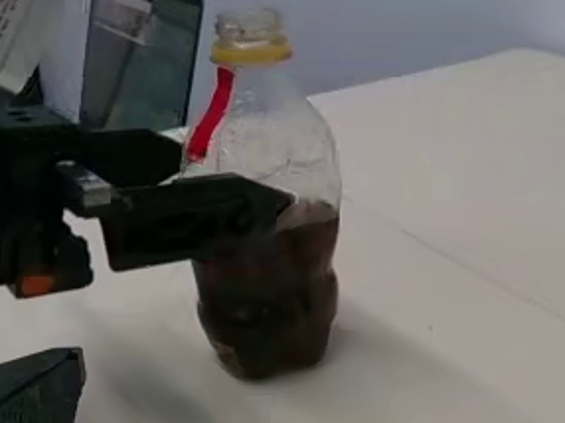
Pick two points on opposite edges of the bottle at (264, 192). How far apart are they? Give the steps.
True size ≈ 14.7 cm
Endpoints: (247, 12), (281, 372)
Apparent size = √((281 - 247)² + (372 - 12)²) = 362 px
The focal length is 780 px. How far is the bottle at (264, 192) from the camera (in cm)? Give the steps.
Distance from the camera = focal length × true size / apparent size = 780 × 14.7 / 362 = 31.7 cm
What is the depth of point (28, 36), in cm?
23.6
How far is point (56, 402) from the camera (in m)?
0.093
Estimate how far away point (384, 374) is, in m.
0.350
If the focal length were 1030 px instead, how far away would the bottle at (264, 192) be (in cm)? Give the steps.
Distance from the camera = focal length × true size / apparent size = 1030 × 14.7 / 362 = 41.8 cm
